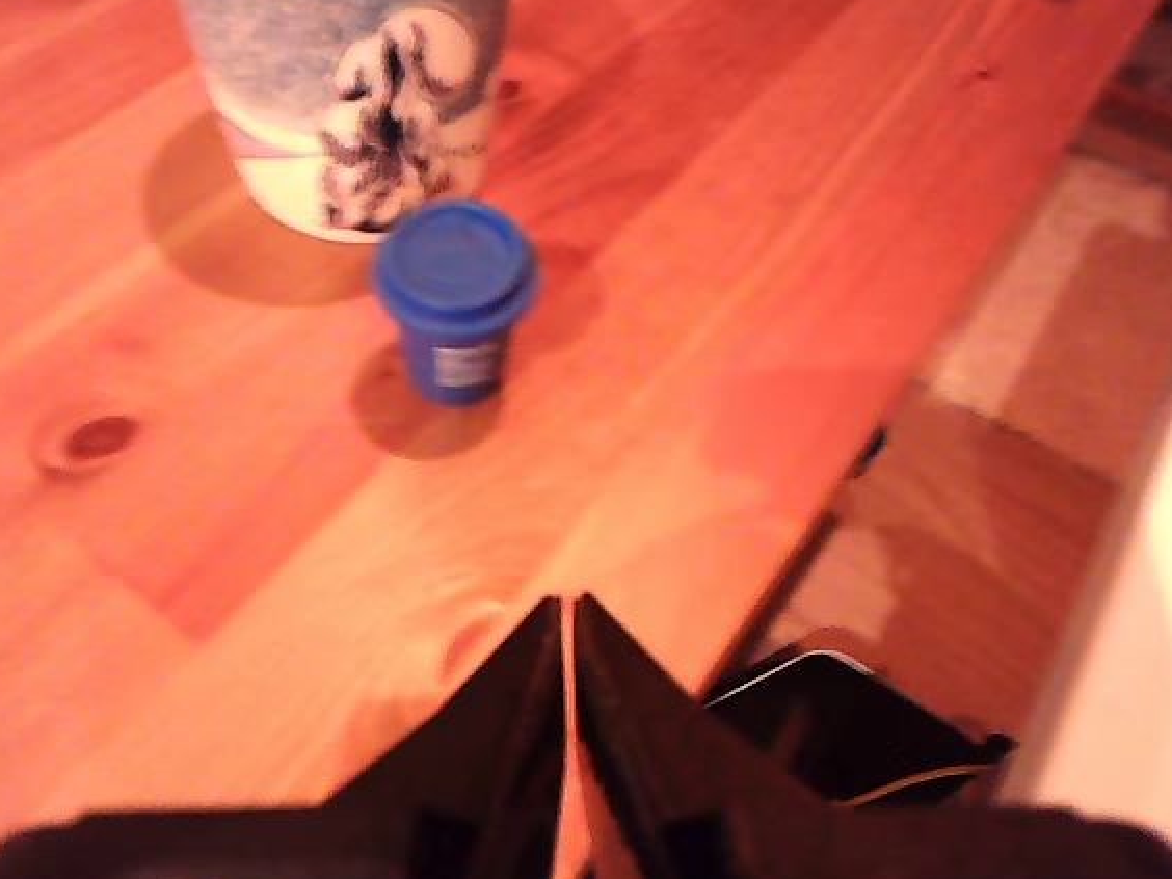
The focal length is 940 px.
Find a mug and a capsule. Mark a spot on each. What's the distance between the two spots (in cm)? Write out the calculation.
Mug: at (345, 67), depth ~ 20.4 cm
Capsule: at (456, 323), depth ~ 19.7 cm
Offset in the image plane ~ 6.1 cm
Depth offset = 20.4 - 19.7 = 0.7 cm
Total distance = sqrt(offset in the image plane**2 + depth offset**2) = sqrt(6.1**2 + 0.7**2) = 6.1 cm
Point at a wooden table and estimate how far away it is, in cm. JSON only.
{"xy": [109, 599], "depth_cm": 19.7}
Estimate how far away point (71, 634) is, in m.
0.193
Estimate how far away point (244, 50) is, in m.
0.205
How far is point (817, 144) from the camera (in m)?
0.292
